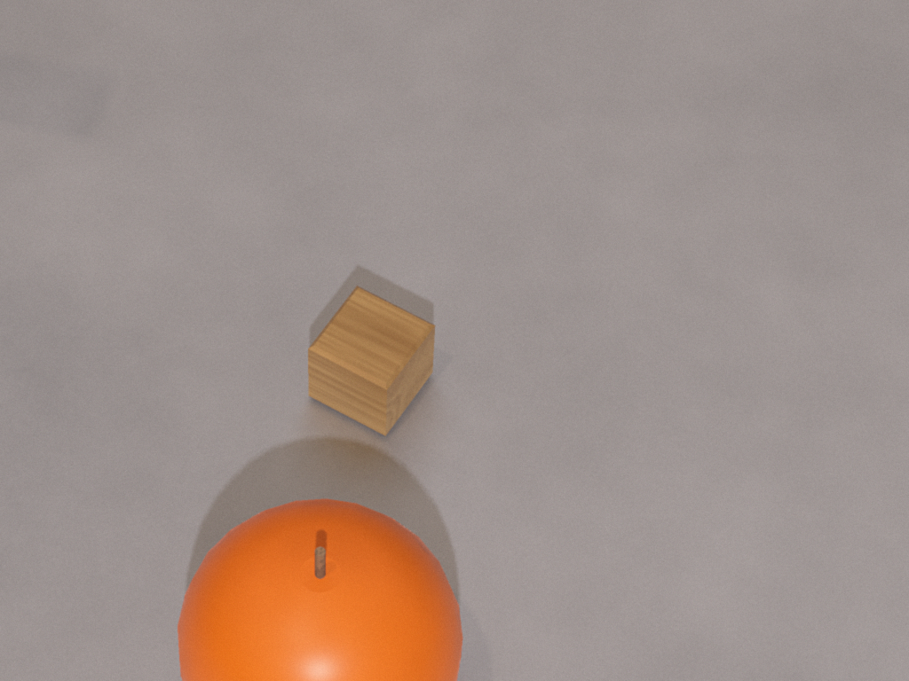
the cube seen at x=371, y=360 camera range (inches)	30.6
the spot at pixel x=227, y=645 depth from viewpoint (inches)	27.3
the spot at pixel x=531, y=576 range from camera (inches)	30.3
camera range to the spot at pixel x=264, y=545 (inches)	27.6
the spot at pixel x=242, y=550 camera range (inches)	27.7
the spot at pixel x=359, y=355 camera range (inches)	30.6
which farther the spot at pixel x=833, y=414 or the spot at pixel x=390, y=666	spot at pixel x=833, y=414
